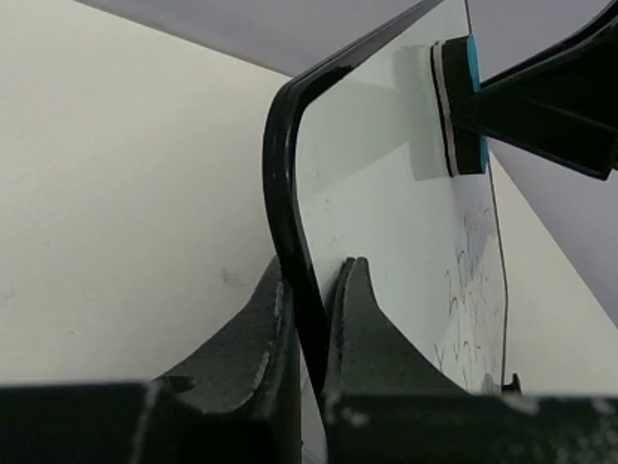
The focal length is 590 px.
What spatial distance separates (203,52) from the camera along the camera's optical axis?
1.786ft

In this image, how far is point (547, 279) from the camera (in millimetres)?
724

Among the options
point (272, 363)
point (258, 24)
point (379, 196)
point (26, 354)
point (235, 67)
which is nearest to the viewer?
point (272, 363)

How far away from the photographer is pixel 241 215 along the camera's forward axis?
428mm

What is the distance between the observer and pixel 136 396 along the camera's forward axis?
37 mm

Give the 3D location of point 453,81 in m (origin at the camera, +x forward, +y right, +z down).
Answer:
(0.285, 0.072, -0.075)

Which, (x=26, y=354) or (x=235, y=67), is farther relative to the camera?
(x=235, y=67)

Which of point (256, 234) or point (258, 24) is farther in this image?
point (258, 24)

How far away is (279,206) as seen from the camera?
12.0 centimetres

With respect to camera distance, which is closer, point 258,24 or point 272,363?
point 272,363

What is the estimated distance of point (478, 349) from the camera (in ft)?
1.141

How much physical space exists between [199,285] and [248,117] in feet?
0.690

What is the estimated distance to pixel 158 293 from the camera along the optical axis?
337 millimetres

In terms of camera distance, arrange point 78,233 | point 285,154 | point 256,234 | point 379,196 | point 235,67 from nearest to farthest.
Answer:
point 285,154, point 379,196, point 78,233, point 256,234, point 235,67

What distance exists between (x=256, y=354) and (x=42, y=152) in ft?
1.003

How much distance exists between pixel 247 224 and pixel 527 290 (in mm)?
388

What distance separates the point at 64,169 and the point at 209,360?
30.0 centimetres

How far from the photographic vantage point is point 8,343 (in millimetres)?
268

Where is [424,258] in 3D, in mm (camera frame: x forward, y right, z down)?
(228, 45, 10)

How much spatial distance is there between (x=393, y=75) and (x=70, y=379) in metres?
0.197

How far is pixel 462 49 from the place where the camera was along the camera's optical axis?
281 mm

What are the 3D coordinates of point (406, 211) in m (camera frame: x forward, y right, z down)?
(0.205, 0.034, -0.007)

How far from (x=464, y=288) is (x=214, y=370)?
0.820ft
